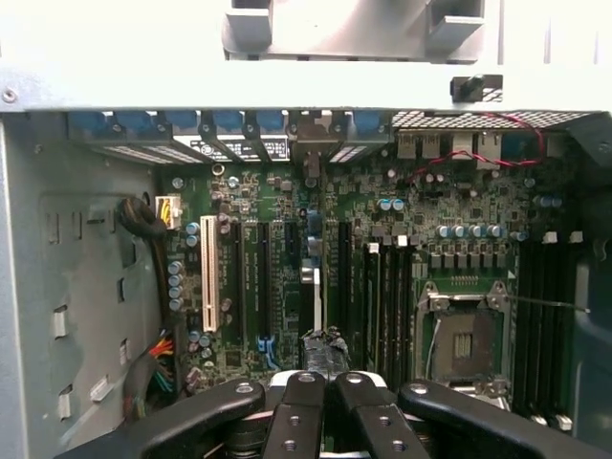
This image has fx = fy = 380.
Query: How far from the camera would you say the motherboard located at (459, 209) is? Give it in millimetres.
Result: ~291 mm
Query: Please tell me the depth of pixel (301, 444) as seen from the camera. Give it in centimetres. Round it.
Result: ~8 cm
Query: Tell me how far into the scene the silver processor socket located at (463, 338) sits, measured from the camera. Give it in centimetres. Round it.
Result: ~30 cm
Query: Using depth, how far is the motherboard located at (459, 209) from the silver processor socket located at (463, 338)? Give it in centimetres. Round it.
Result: ~10 cm
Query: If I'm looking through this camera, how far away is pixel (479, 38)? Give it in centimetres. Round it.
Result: ~30 cm
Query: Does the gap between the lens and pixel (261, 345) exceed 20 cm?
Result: yes
